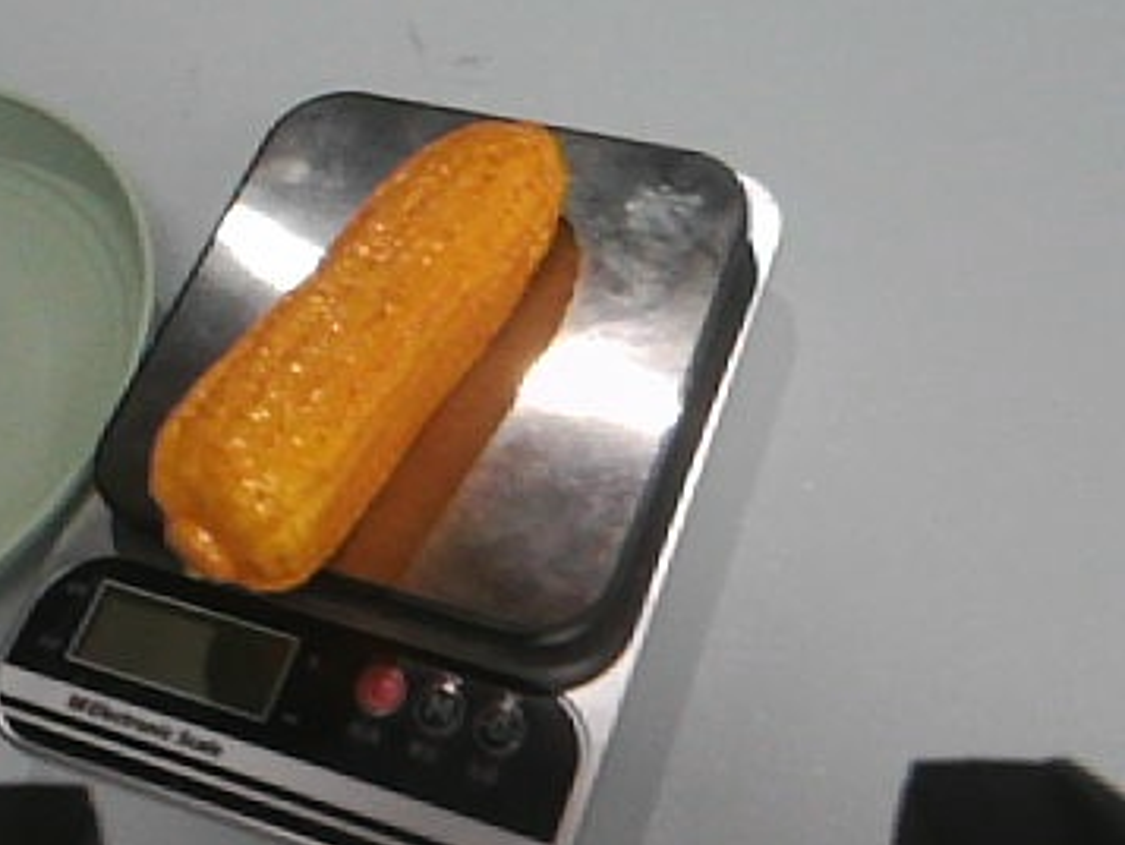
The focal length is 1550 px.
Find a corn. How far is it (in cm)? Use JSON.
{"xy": [278, 449], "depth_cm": 32.6}
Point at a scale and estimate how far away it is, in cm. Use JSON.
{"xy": [404, 717], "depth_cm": 34.5}
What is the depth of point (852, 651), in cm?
35.9
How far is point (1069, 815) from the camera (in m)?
0.107
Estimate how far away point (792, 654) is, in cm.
36.0
